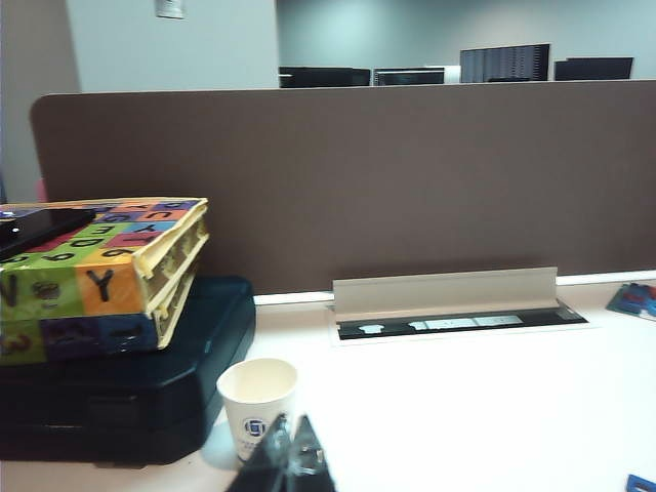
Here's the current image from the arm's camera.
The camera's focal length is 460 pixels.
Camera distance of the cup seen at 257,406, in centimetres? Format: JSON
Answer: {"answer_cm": 39.7}
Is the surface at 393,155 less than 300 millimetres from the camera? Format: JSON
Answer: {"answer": false}
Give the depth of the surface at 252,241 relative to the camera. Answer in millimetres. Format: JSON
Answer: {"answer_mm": 739}
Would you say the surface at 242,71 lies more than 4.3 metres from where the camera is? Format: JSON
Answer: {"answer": false}
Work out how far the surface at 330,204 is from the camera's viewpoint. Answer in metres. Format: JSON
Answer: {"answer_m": 0.732}
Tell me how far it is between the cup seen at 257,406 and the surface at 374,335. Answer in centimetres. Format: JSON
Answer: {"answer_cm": 30.5}
